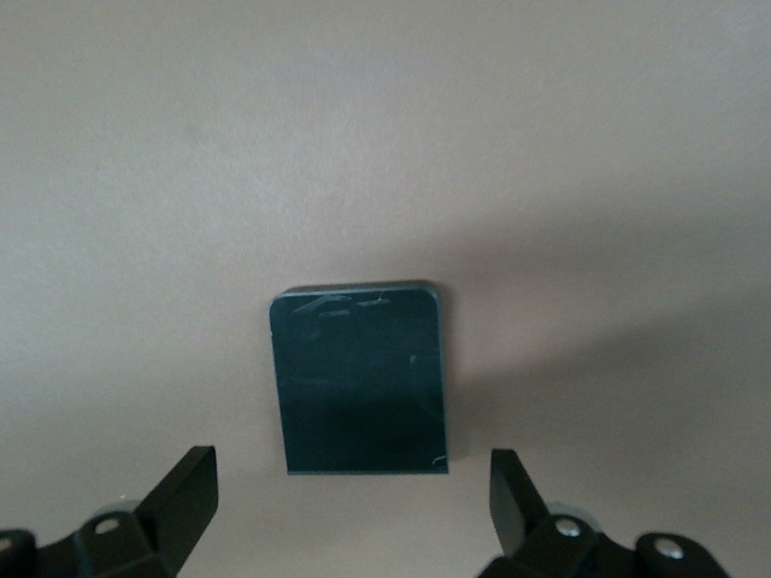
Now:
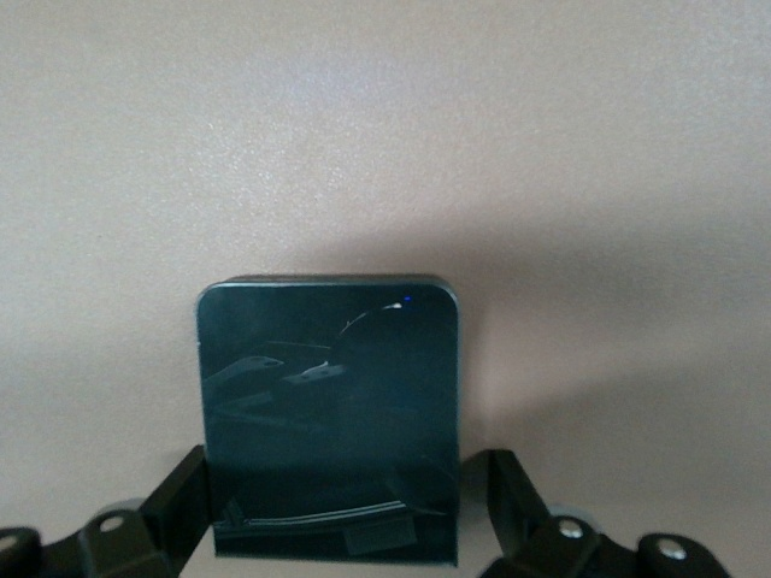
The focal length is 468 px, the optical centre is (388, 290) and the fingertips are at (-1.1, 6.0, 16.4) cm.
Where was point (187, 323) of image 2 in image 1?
[259, 320]
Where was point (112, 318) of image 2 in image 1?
[208, 320]
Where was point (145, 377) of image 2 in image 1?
[232, 359]
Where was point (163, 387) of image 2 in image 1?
[245, 364]
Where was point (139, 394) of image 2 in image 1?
[228, 371]
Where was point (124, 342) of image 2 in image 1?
[217, 335]
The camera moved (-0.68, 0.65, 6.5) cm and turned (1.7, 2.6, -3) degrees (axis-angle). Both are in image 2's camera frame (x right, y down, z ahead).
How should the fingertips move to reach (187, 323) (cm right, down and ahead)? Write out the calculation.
In image 1: (259, 320)
Lens distortion: small
With the camera's turn undone = (259, 320) rotated by (-1.7, -2.6, 3) degrees = (234, 327)
Shift in x = 234 − 187 = 47 px
Pixels from centre = 234 − 388 = -154 px
Depth = (focal length × move right − pixels from centre × move ahead) / shift = (468 × (-0.68) − (-154) × 6.5) / 47 = (-318.24 − (-1001)) / 47 = 682.76 / 47 = 14.5 cm
Right of the camera = (x − centre x) × depth / focal length = (187 − 388) × 14.5 / 468 = -6.2 cm
Down from the camera = (y − centre y) × depth / focal length = (323 − 290) × 14.5 / 468 = 1.0 cm
From the fingertips = (right, down, depth) − fingertips = (-6.2, 1.0, 14.5) − (-1.1, 6.0, 16.4) = (-5.1, -5.0, -1.9) cm
Between the fingers? no
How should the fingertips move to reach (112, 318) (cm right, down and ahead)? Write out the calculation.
In image 1: (208, 320)
Lens distortion: small
With the camera's turn undone = (208, 320) rotated by (-1.7, -2.6, 3) degrees = (181, 324)
Shift in x = 181 − 112 = 69 px
Pixels from centre = 181 − 388 = -207 px
Depth = (focal length × move right − pixels from centre × move ahead) / shift = (468 × (-0.68) − (-207) × 6.5) / 69 = (-318.24 − (-1345.5)) / 69 = 1027.26 / 69 = 14.9 cm
Right of the camera = (x − centre x) × depth / focal length = (112 − 388) × 14.9 / 468 = -8.8 cm
Down from the camera = (y − centre y) × depth / focal length = (318 − 290) × 14.9 / 468 = 0.9 cm
From the fingertips = (right, down, depth) − fingertips = (-8.8, 0.9, 14.9) − (-1.1, 6.0, 16.4) = (-7.7, -5.1, -1.5) cm
Between the fingers? no
